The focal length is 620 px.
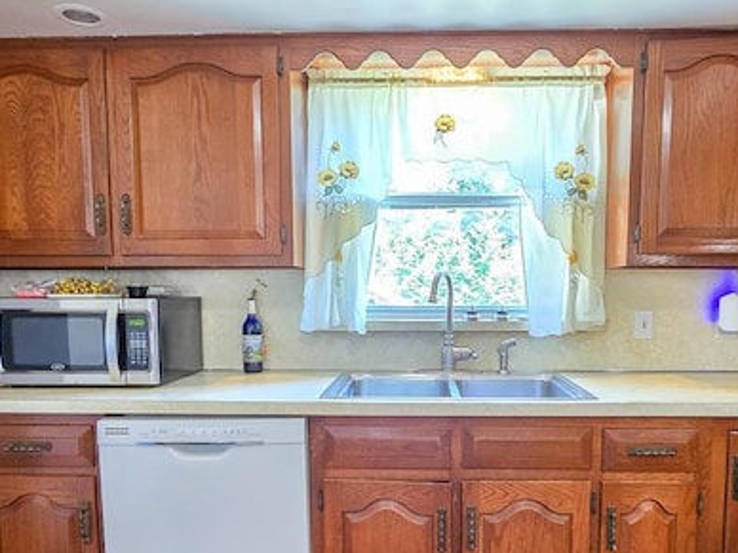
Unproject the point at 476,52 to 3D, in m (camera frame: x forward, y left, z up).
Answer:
(2.16, -0.37, 0.75)

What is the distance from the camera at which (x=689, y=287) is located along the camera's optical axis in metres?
2.41

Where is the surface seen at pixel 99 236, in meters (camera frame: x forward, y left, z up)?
(2.32, 0.97, 0.13)

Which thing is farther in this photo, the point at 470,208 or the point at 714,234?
the point at 470,208

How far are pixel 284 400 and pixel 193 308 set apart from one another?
2.57 ft

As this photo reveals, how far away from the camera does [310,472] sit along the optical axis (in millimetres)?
1877

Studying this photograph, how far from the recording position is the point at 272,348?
2543mm

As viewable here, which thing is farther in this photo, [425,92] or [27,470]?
[425,92]

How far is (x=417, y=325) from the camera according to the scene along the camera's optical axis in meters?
2.49

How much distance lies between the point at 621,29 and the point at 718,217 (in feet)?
2.38

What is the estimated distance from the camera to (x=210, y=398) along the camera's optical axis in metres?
1.91

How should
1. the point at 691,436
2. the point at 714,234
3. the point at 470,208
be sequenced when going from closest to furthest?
the point at 691,436
the point at 714,234
the point at 470,208

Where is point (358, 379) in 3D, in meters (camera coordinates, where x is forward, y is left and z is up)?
(2.37, 0.04, -0.40)

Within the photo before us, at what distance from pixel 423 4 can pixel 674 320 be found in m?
1.52

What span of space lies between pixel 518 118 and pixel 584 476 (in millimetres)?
1360

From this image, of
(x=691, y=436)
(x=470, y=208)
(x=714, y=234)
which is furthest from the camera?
(x=470, y=208)

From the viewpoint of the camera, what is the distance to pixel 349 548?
186 centimetres

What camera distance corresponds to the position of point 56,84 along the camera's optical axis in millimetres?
2317

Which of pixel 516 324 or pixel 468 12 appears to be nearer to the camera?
pixel 468 12

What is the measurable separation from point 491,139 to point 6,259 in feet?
6.10

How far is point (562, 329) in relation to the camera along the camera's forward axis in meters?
2.34

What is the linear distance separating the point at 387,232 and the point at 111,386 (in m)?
1.19

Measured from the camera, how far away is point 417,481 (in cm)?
184
